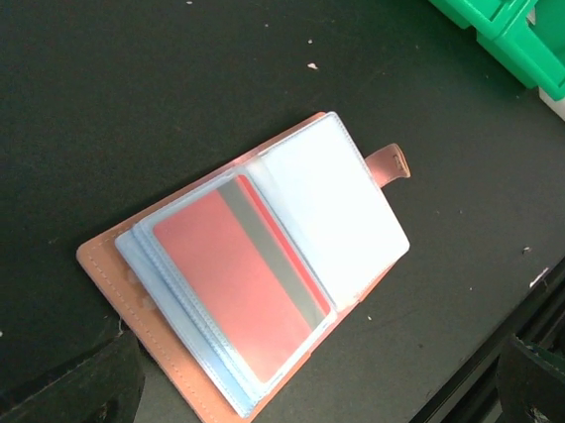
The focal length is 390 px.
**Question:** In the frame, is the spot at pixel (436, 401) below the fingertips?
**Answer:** Yes

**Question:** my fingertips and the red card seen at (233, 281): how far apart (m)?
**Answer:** Approximately 0.088 m

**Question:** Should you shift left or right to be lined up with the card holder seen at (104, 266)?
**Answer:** Left

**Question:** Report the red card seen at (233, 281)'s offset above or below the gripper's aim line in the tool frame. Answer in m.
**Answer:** 0.027 m down

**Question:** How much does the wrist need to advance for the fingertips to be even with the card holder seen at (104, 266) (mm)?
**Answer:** Approximately 56 mm

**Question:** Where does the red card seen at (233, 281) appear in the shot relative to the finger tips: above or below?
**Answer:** Above

